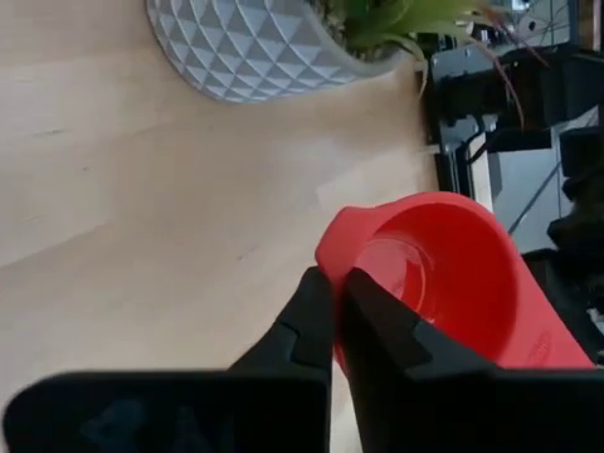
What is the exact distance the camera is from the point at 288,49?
20.6cm

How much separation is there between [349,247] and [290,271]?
25.0 cm

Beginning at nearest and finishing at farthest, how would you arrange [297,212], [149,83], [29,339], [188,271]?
1. [29,339]
2. [149,83]
3. [188,271]
4. [297,212]

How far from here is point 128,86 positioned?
24.7cm

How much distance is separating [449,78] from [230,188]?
34.7 cm

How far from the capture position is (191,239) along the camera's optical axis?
284 millimetres

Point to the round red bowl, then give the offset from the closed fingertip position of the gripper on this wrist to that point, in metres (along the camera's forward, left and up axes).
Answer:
(444, 283), offset (0.029, -0.040, -0.001)

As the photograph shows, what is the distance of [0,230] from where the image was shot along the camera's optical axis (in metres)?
0.204

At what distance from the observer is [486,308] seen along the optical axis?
12.9cm

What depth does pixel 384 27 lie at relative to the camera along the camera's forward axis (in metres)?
0.203

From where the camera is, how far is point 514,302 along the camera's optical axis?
4.88 inches

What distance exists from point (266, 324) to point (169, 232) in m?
0.118

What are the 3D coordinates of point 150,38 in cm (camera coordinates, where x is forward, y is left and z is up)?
(25.5, 9.7, 12.0)

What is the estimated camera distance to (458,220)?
12.7cm

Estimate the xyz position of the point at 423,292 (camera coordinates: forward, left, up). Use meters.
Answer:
(0.139, -0.041, -0.023)

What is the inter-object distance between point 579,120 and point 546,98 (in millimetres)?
42

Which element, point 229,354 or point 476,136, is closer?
point 229,354

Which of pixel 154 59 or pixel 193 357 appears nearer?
pixel 154 59
